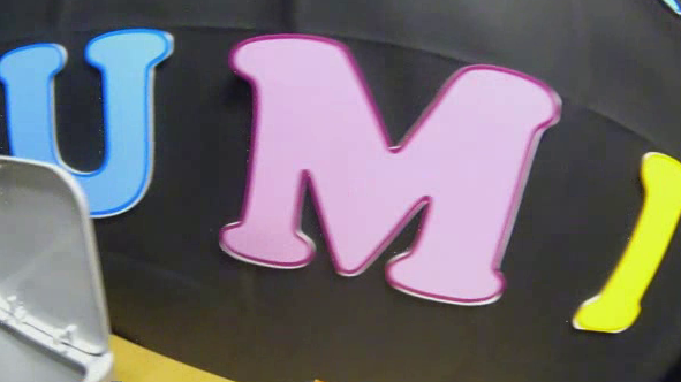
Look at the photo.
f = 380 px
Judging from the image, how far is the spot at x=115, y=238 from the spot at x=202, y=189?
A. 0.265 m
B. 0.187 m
B.

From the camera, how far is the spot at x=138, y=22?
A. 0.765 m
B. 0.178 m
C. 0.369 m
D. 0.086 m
C.

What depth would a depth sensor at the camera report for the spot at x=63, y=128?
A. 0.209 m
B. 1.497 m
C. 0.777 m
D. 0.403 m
D.

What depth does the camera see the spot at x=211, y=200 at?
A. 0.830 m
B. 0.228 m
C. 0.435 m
C.

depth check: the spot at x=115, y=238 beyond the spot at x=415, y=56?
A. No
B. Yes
B.

